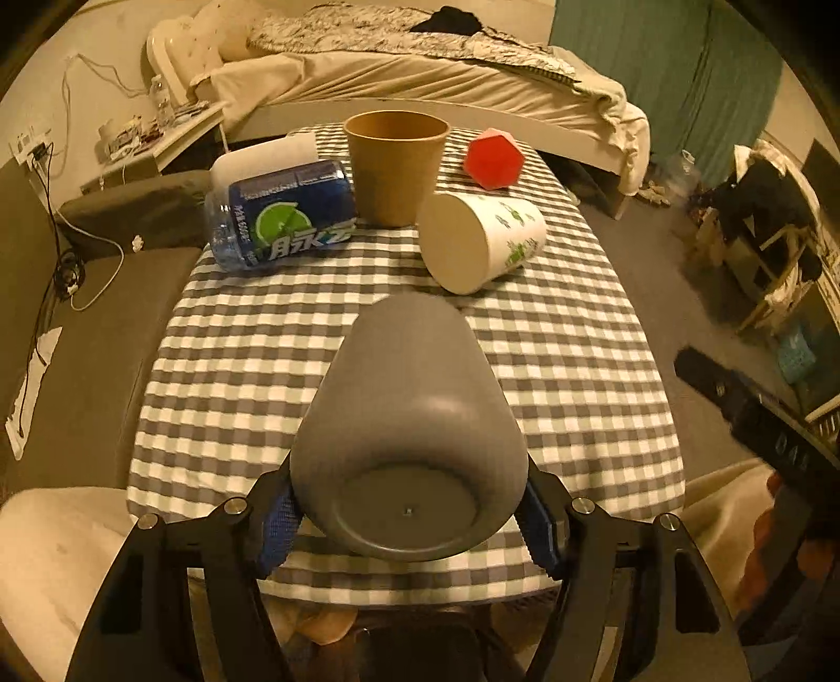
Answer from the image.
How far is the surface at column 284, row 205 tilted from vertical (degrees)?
33
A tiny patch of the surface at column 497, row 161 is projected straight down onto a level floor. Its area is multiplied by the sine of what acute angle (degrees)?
8
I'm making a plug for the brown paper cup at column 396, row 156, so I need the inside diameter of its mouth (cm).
7.9
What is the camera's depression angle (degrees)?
56
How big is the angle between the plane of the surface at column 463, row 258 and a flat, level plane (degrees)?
81
